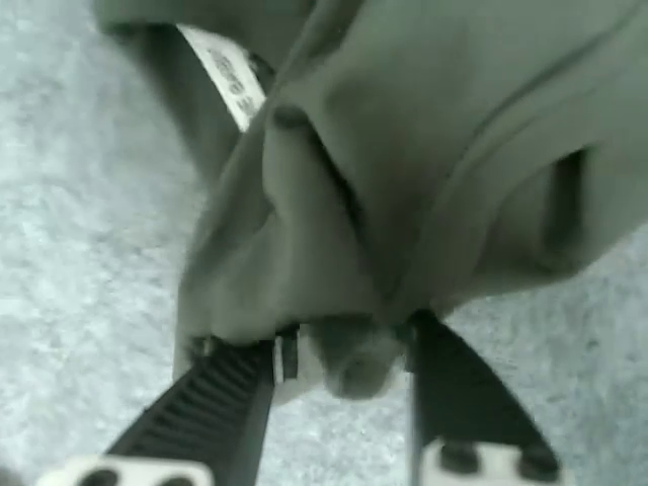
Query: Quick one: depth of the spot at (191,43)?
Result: Maybe 11.9 cm.
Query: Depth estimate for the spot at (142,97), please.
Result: It's about 12.5 cm away.
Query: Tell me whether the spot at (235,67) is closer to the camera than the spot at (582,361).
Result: Yes.
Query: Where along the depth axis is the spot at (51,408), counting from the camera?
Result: 16.4 cm or so.
